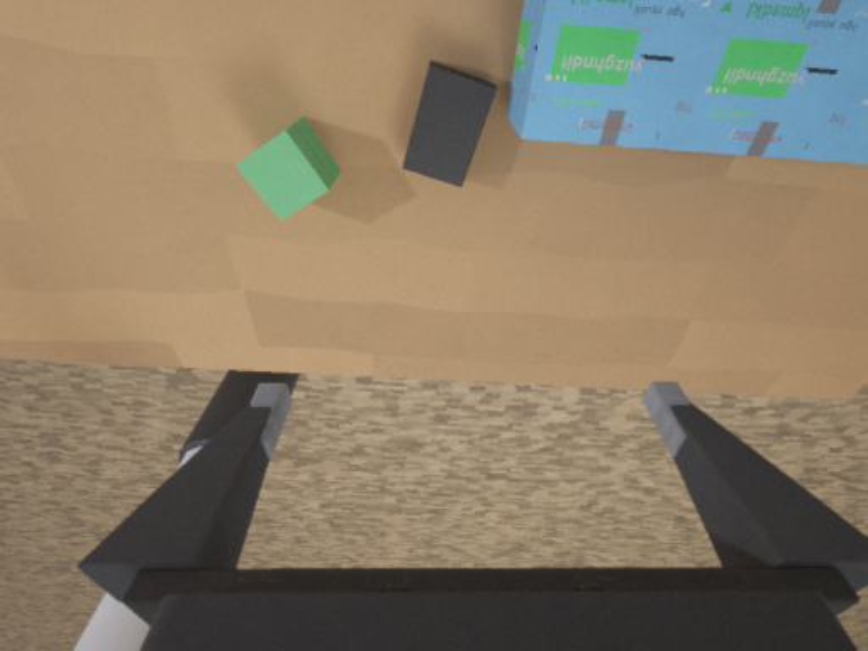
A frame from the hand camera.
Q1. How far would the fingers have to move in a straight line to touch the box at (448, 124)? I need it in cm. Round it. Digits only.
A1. 19

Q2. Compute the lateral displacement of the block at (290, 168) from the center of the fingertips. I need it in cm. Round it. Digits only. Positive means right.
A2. -10

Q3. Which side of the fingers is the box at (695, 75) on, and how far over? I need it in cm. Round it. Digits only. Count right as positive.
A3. +11

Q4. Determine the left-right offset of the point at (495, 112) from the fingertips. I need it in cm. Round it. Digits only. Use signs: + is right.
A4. +3

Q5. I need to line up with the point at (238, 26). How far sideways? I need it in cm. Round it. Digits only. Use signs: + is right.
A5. -12

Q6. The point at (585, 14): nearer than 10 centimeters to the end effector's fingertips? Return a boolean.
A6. false

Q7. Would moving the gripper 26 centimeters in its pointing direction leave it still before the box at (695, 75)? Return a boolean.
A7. false

